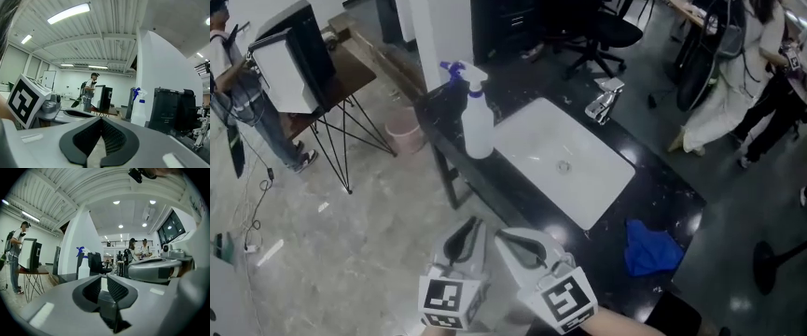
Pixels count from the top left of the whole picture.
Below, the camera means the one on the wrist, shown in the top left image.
the point at x=100, y=93 camera range: 43.1 inches
the bottle at x=140, y=106 camera distance: 11.9 inches
the point at x=158, y=119 depth from viewpoint: 36.8 inches
the point at x=77, y=37 depth estimate: 75.8 inches
nearer of the point at x=68, y=99 and the point at x=134, y=117: the point at x=134, y=117
